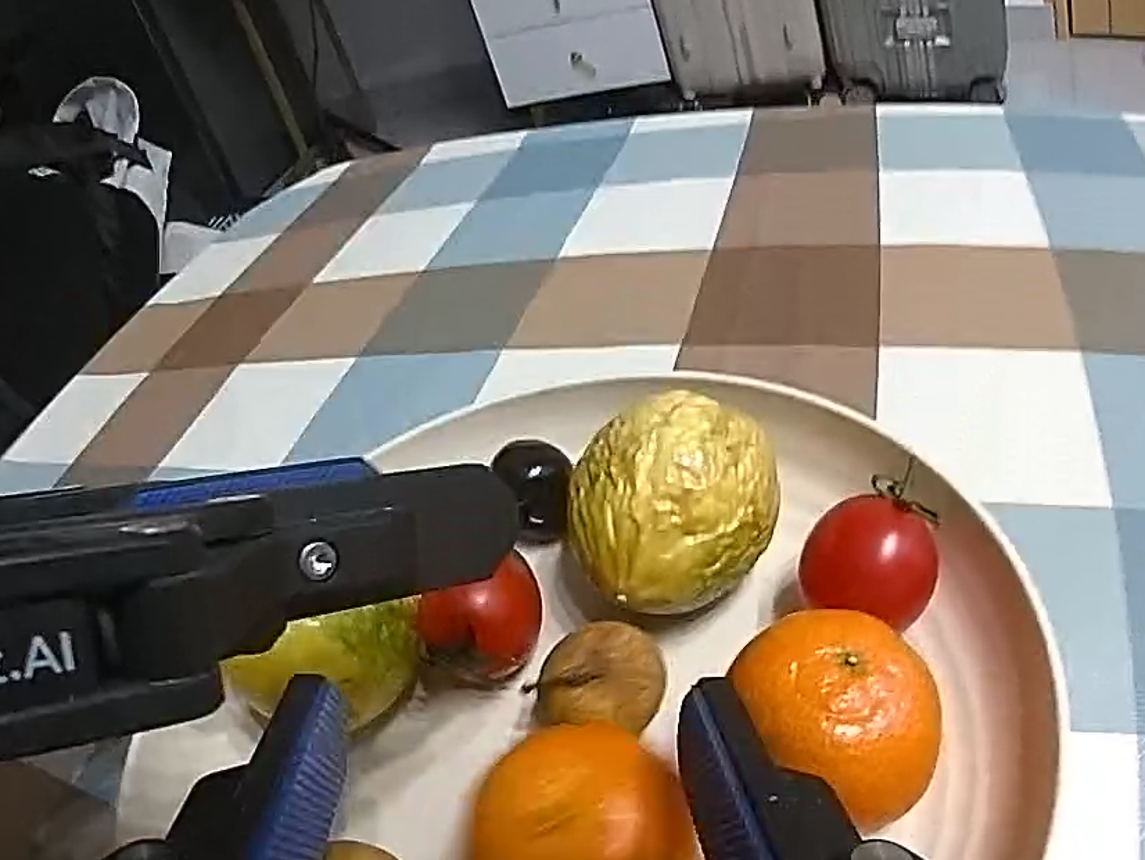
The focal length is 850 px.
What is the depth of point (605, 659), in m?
0.16
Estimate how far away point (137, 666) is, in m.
0.09
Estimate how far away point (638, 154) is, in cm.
40.0
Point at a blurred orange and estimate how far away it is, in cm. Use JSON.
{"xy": [574, 837], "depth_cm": 12.6}
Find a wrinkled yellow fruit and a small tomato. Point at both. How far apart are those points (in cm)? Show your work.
Wrinkled yellow fruit: pixel (674, 501), depth ≈ 16.6 cm
Small tomato: pixel (869, 559), depth ≈ 15.5 cm
Gap across the image ≈ 3.9 cm
Depth gap = 16.6 - 15.5 = 1.1 cm
Straight-line distance = √(gap across the image² + depth gap²) = √(3.9² + 1.1²) = 4.1 cm
